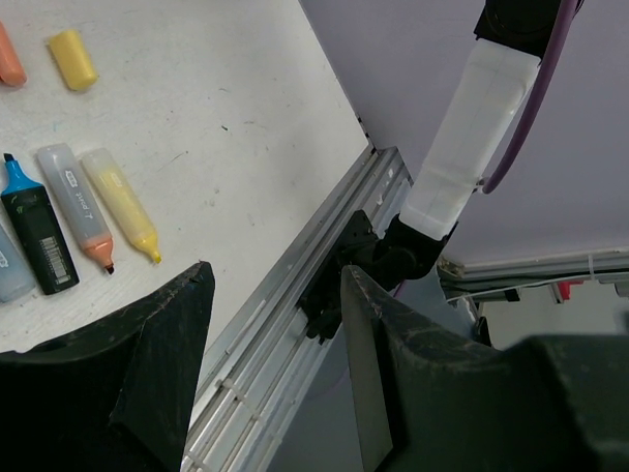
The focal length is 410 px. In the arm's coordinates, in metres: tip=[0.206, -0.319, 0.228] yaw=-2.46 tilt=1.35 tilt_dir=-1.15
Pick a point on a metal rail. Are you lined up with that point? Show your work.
Metal rail: at (277, 318)
Spot straight below the gripper: (53, 316)
Offset right in the picture ≈ 0.229 m
Offset up in the picture ≈ 0.022 m
Picture right, in the arm's axes = (cos(yaw), sin(yaw)) = (cos(-2.46), sin(-2.46)) = (-0.777, -0.630)
Picture up, in the arm's axes = (-sin(yaw), cos(yaw)) = (0.630, -0.777)
Move = offset right * picture right + offset up * picture up = 0.229 * (-0.777, -0.630) + 0.022 * (0.630, -0.777) = (-0.164, -0.161) m
Target = tip + move = (0.206, -0.319) + (-0.164, -0.161) = (0.042, -0.480) m
Distance to move = sqrt((-0.164)^2 + (-0.161)^2) = 0.230 m
Lined up (within 0.02 m)? 0.230 >= 0.02, so no
